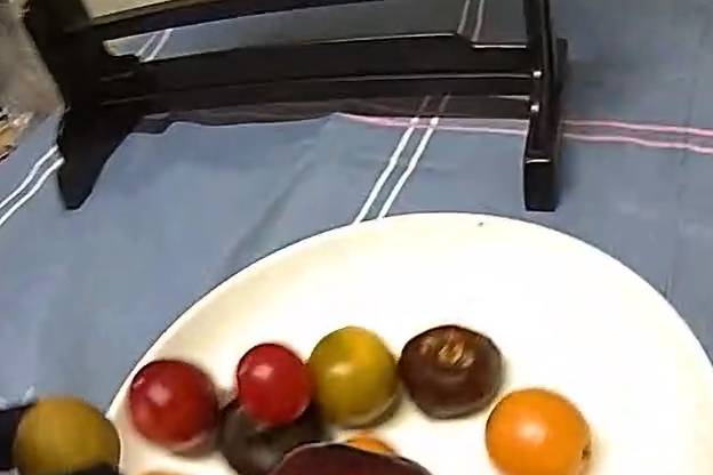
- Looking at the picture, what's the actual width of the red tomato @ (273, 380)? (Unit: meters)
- 0.029 meters
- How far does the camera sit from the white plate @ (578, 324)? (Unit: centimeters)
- 28.7 centimeters
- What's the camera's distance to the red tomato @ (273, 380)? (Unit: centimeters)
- 26.5 centimeters
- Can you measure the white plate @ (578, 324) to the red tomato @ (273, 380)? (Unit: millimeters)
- 129 millimeters
